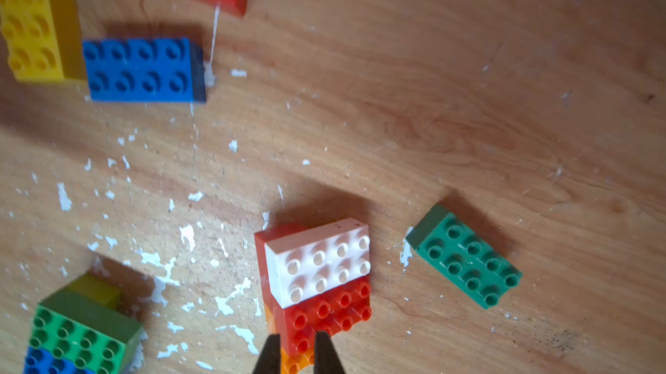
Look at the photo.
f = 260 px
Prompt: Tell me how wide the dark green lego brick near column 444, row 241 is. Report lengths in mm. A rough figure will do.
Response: 30

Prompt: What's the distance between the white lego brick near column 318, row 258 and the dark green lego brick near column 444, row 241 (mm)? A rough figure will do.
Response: 83

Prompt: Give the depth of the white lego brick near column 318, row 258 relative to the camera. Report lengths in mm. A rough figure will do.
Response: 152

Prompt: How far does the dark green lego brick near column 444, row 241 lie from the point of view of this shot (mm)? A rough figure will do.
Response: 169

